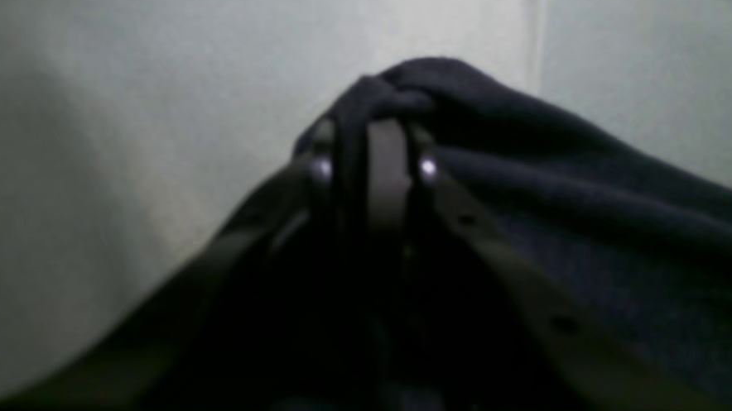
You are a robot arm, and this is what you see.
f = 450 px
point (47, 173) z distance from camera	162 mm
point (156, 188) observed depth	162 mm
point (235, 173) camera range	165 mm
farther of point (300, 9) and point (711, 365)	Point (300, 9)
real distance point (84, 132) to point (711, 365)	226 mm
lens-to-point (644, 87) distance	186 mm
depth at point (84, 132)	168 mm
